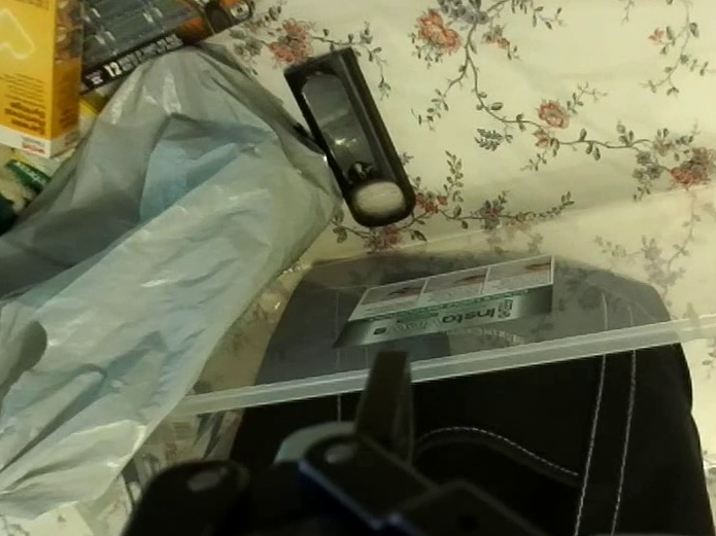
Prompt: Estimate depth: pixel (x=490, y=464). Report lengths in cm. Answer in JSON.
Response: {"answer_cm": 49.4}

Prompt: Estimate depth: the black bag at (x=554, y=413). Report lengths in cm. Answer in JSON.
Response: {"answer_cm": 53.5}

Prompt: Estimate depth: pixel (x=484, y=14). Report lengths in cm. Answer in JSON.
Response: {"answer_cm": 57.3}

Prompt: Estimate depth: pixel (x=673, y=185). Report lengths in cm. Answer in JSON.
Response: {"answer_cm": 60.3}

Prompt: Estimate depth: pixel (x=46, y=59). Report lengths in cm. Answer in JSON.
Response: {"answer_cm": 60.4}

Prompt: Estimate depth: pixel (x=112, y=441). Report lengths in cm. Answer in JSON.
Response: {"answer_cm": 47.8}

